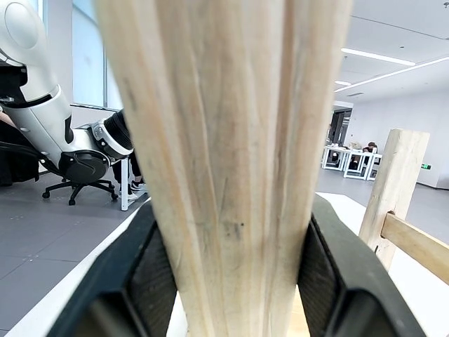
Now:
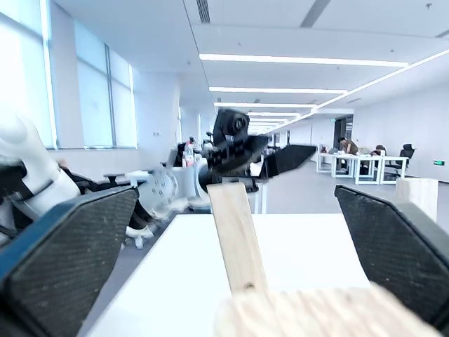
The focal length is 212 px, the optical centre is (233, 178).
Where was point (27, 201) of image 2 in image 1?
[17, 115]
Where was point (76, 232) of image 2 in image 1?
on the gripper
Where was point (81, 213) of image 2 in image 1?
on the gripper
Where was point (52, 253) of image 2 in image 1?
on the gripper
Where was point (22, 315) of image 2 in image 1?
on the gripper
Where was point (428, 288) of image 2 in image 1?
on the gripper
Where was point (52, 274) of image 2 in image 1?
on the gripper
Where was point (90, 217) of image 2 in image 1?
on the gripper
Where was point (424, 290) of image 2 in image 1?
on the gripper
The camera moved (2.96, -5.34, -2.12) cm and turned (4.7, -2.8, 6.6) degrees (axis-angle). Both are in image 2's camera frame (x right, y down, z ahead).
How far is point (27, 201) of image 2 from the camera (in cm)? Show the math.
Same point in image 1: (17, 115)
Lens distortion: small
Corrected for the turn = (17, 115) rotated by (-4.7, 2.8, -6.6) degrees = (36, 159)
Parallax in y = 159 - 201 = -42 px
Pixels from centre = 159 - 178 = -19 px
Depth = (focal length · move down - pixels from centre · move ahead) / parallax = (212 · (-5.34) - (-19) · (-2.12)) / (-42) = (-1132.08 - 40.28) / (-42) = -1172.36 / (-42) = 27.9 cm
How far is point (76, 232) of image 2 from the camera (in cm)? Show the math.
Same point in image 1: it moves with the camera, so can't triangulate
Depth by eye ≈ 5.9 cm
